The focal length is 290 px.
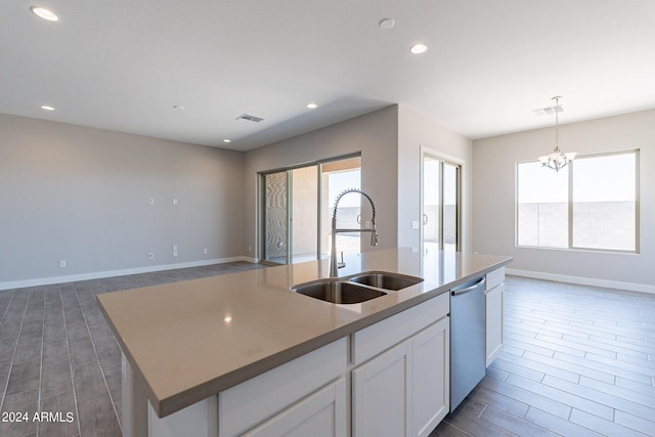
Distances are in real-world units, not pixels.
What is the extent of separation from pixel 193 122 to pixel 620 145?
23.6 feet

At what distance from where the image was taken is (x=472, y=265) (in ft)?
6.72

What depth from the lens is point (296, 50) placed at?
9.51ft

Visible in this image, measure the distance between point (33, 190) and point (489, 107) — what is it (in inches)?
300

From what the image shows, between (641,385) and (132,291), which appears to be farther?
(641,385)

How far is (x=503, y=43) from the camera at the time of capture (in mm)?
2756

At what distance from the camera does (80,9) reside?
2.31 meters

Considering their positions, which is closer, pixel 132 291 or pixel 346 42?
pixel 132 291

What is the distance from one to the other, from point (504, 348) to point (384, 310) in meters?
2.29

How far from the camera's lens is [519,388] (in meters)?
2.12

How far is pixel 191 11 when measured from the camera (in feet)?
7.69

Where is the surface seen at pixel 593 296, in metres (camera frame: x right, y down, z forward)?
(3.98, 1.17, 4.36)

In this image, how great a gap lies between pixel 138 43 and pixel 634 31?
4523 millimetres

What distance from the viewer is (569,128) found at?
5234 mm

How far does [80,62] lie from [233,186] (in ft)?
14.7

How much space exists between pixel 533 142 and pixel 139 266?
8277mm

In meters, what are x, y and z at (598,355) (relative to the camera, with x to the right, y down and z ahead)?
(2.41, 1.22, 2.59)

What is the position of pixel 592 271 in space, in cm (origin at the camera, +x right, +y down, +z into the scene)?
(455, 92, 500)

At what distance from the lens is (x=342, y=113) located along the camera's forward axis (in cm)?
470

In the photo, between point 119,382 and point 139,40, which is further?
point 139,40

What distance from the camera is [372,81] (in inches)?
140

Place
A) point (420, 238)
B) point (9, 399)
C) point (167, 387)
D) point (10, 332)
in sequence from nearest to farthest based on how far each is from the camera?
point (167, 387) → point (9, 399) → point (10, 332) → point (420, 238)

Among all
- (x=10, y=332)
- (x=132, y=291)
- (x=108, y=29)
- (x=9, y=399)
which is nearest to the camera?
(x=132, y=291)
